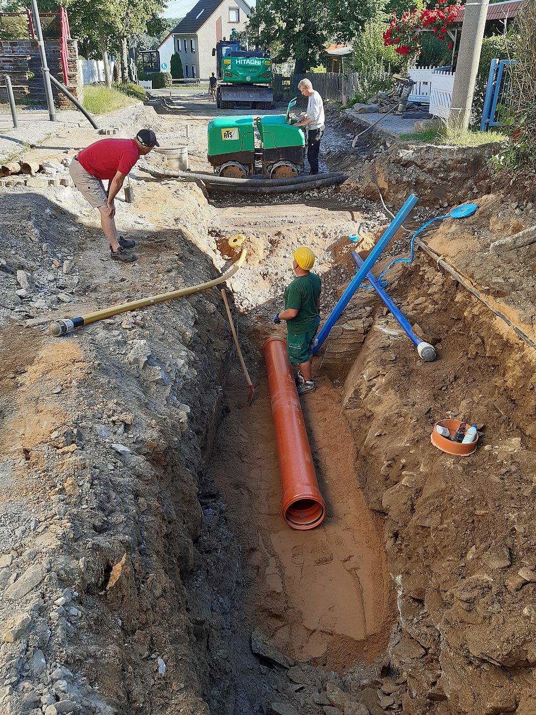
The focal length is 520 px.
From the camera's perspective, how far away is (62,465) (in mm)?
3266

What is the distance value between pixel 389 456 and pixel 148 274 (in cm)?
337

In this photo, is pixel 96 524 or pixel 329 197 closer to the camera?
pixel 96 524

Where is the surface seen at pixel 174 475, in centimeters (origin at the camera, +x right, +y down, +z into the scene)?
(-72, 89, 398)

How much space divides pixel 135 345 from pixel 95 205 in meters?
2.30

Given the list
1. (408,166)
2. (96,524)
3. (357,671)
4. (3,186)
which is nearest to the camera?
(96,524)

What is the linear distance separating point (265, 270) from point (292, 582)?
5481 millimetres

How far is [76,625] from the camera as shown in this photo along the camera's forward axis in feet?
8.21

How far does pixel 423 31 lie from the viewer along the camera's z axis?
16000mm

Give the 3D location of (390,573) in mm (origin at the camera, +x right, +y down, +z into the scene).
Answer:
(1015, 1790, 4324)

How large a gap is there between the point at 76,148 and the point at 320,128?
5.15 meters

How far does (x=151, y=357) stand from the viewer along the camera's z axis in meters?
4.71

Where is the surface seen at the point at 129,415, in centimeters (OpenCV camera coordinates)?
(-103, 43, 389)

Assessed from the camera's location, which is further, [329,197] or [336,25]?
[336,25]

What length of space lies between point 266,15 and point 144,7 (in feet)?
22.2

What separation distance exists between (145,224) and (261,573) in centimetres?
533

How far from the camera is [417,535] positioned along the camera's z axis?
412cm

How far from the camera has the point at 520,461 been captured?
12.9ft

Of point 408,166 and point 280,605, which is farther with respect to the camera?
point 408,166

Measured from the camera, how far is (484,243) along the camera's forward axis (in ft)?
18.6

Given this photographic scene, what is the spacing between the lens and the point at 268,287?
8562 mm

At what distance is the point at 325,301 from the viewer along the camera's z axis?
8047 mm

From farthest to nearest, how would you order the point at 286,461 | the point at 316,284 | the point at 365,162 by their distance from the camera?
the point at 365,162
the point at 316,284
the point at 286,461
